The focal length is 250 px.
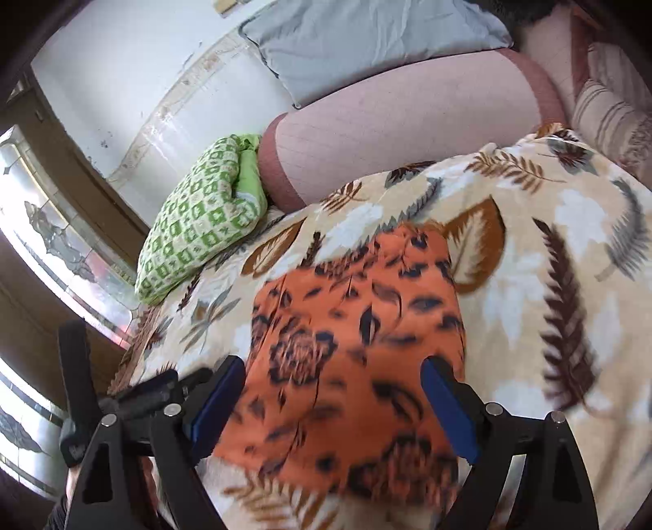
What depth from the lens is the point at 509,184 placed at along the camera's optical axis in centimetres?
28.2

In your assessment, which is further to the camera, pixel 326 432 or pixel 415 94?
pixel 415 94

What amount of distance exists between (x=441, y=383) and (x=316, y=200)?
55.6 cm

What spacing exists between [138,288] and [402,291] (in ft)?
2.512

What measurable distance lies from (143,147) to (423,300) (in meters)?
1.273

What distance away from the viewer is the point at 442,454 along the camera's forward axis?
0.128 meters

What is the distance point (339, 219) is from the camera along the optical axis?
44.8 cm

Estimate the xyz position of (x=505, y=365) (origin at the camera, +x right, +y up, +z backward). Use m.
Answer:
(0.157, -0.070, -0.176)

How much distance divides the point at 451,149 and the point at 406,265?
1.202 feet

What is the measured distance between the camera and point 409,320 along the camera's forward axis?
8.21 inches

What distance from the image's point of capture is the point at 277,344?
264mm

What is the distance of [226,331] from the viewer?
1.352ft

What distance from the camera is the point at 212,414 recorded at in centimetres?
7.5

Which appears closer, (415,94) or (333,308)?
(333,308)

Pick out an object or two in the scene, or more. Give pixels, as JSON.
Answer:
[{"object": "window", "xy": [53, 245]}]

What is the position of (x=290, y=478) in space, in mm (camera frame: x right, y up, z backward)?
(-33, -161, -166)

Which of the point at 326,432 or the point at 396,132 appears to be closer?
the point at 326,432

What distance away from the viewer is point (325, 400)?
0.637 ft
